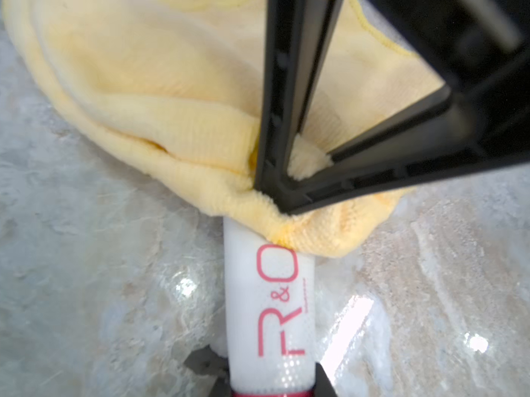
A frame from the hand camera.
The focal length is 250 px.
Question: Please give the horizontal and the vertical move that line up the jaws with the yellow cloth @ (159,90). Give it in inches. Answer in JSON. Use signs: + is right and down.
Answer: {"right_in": -1.6, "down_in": -3.5}

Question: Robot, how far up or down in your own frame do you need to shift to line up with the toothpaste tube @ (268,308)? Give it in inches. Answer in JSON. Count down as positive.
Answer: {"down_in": -1.2}

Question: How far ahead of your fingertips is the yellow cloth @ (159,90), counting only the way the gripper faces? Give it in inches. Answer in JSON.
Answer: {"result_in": 1.6}

